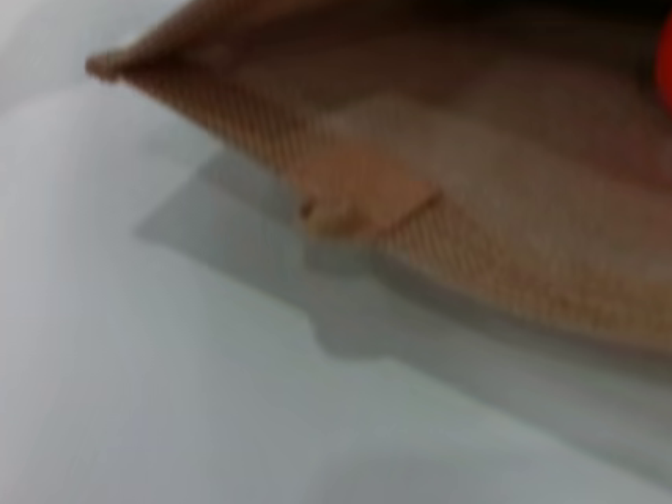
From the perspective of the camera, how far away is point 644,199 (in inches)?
11.37

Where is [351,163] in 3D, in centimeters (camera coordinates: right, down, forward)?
(0.5, -2.6, 28.1)

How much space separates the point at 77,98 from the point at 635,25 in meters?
0.233

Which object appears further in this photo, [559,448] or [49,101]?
[49,101]

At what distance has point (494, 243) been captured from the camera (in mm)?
262

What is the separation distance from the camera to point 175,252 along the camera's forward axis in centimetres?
33.8

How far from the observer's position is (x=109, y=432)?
283 mm

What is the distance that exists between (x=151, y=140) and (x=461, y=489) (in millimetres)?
204

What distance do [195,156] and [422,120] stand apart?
107 millimetres

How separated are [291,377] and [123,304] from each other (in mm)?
69

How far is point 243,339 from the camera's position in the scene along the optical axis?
0.304 metres

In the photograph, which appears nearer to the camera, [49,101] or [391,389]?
[391,389]

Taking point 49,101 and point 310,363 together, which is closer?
point 310,363

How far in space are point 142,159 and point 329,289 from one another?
11.0 cm

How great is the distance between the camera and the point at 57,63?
0.443 metres

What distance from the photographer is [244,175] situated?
36.8 cm

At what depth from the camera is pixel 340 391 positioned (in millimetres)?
285

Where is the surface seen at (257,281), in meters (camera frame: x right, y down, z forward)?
(-0.027, 0.010, 0.323)

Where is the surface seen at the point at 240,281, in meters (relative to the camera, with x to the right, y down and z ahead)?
(-0.033, 0.010, 0.324)

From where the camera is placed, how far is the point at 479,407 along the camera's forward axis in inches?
10.86

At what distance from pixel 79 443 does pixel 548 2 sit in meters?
0.240
